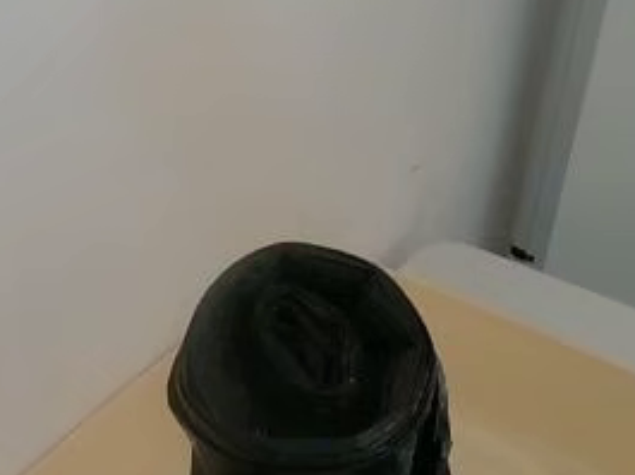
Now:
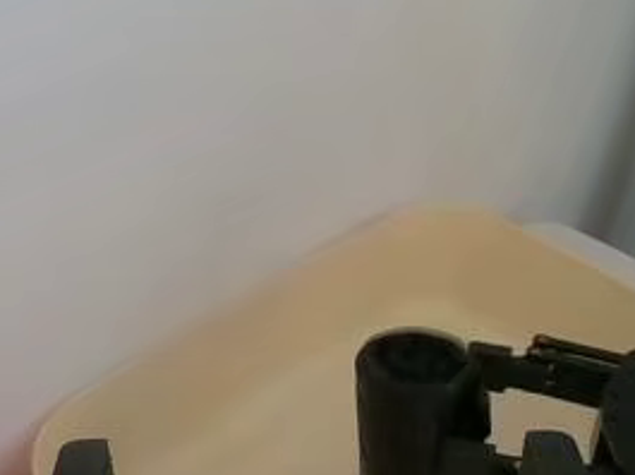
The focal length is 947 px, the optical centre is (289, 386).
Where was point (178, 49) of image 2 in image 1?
out of view
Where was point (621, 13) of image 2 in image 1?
[488, 8]
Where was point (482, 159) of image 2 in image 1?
[358, 192]
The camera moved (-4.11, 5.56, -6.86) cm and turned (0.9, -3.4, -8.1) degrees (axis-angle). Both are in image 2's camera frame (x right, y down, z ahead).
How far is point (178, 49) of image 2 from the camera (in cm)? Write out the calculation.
In image 1: out of view, so can't triangulate
Depth by eye: about 38.4 cm
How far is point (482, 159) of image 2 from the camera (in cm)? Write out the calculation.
In image 1: (358, 192)
Lens distortion: small
Without the rotation = (358, 192) rotated by (-0.9, 3.4, 8.1) degrees = (440, 222)
Disparity in y = 222 - 159 = 63 px
Pixels from centre = 222 - 386 = -164 px
Depth = (focal length * move down - pixels from centre * move ahead) / disparity = (947 * 5.56 - (-164) * (-6.86)) / 63 = (5265.32 - 1125.04) / 63 = 4140.28 / 63 = 65.7 cm
